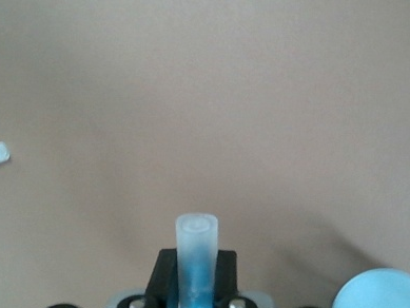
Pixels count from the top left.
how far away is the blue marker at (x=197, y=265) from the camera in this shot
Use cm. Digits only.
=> 14.8
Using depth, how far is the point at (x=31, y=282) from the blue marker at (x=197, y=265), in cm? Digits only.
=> 28.2
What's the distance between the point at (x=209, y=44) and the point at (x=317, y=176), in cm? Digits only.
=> 13.7
